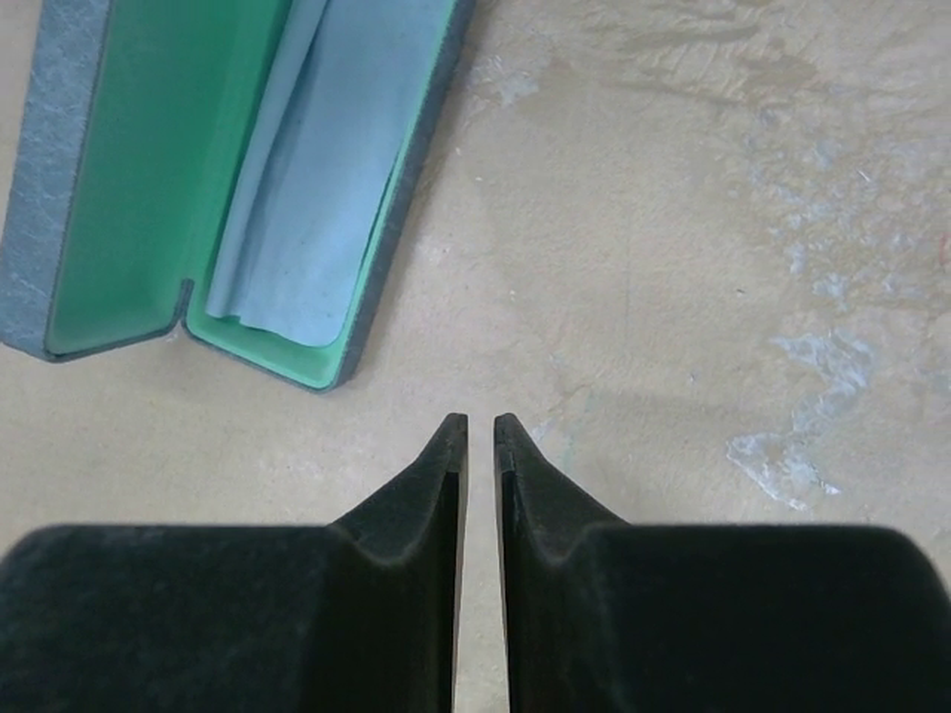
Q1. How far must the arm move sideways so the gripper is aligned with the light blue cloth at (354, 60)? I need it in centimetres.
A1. 4.3cm left

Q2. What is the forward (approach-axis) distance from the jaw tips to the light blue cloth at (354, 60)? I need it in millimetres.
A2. 121mm

